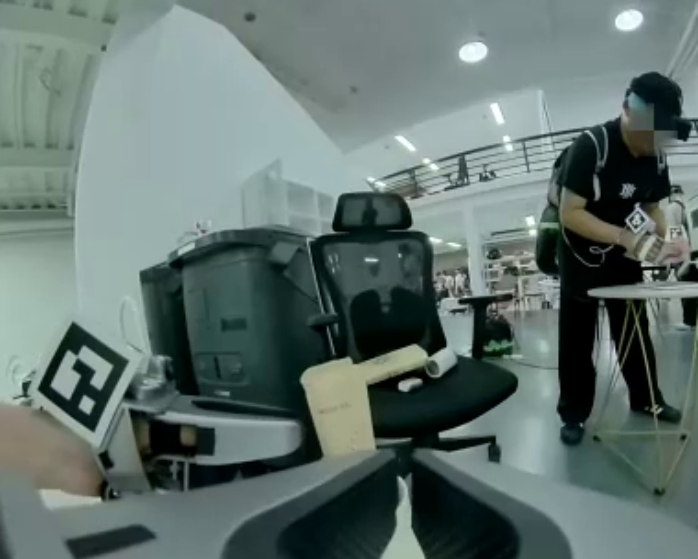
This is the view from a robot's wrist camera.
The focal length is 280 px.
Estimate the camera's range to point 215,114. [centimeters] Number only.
227
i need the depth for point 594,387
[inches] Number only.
35
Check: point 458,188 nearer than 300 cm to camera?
no
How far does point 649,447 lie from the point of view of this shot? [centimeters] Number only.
55
